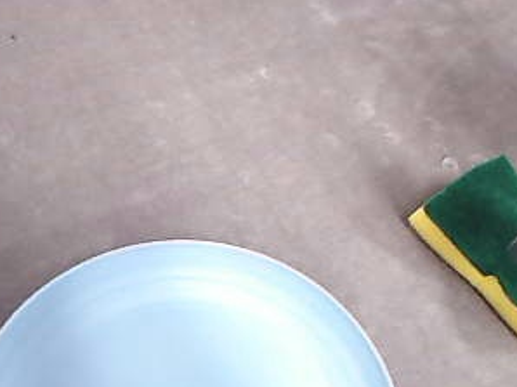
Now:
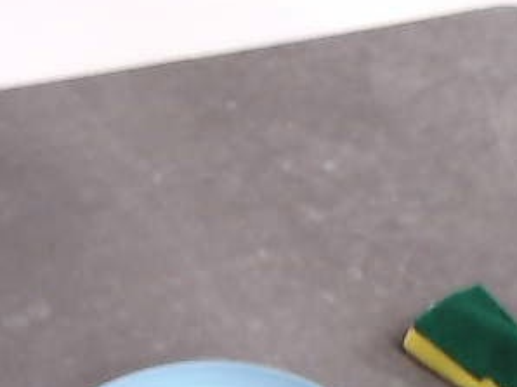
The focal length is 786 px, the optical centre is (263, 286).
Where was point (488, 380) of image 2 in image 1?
[493, 279]
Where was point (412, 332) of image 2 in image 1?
[421, 211]
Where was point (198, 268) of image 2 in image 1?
[187, 87]
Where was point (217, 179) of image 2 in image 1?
out of view
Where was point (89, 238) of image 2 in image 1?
[59, 32]
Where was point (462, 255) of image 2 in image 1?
[491, 91]
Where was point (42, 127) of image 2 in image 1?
out of view
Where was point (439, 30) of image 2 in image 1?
out of view
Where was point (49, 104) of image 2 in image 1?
out of view
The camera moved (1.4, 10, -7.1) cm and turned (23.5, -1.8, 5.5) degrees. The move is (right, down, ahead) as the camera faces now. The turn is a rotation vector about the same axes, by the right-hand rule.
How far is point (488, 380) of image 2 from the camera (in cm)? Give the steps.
In image 1: (493, 279)
Lens distortion: small
With the camera's turn undone = (493, 279) rotated by (-23.5, 1.8, -5.5) degrees = (555, 594)
Disparity in y = 594 - 380 = 214 px
Pixels from centre = 594 - 286 = 308 px
Depth = (focal length * move down - pixels from centre * move ahead) / disparity = (786 * 10 - 308 * (-7.1)) / 214 = (7860 - (-2186.8)) / 214 = 10046.8 / 214 = 46.9 cm
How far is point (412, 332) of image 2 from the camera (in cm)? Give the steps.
In image 1: (421, 211)
Lens distortion: small
With the camera's turn undone = (421, 211) rotated by (-23.5, 1.8, -5.5) degrees = (462, 525)
Disparity in y = 525 - 332 = 193 px
Pixels from centre = 525 - 286 = 239 px
Depth = (focal length * move down - pixels from centre * move ahead) / disparity = (786 * 10 - 239 * (-7.1)) / 193 = (7860 - (-1696.9)) / 193 = 9556.9 / 193 = 49.5 cm
